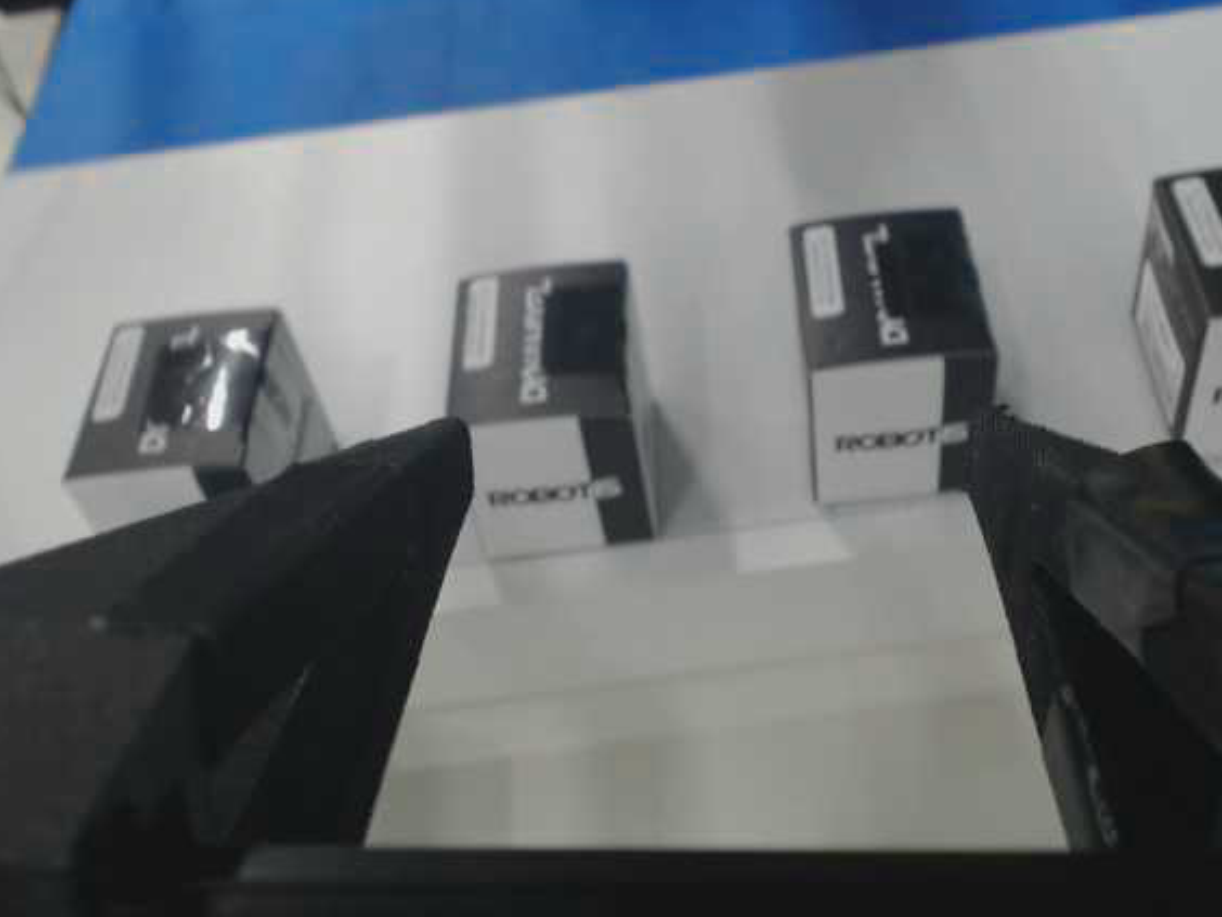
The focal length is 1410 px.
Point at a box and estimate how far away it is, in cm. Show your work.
Pixel: (893, 321)
Opposite edges: (885, 215), (911, 494)
Apparent size = sqrt((911 - 885)**2 + (494 - 215)**2) = 280 px
Real size ~ 7.6 cm
Distance from the camera = focal length * real size / apparent size = 1410 * 7.6 / 280 = 38.3 cm
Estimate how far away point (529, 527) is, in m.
0.376
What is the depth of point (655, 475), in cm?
39.7
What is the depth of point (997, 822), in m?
0.402
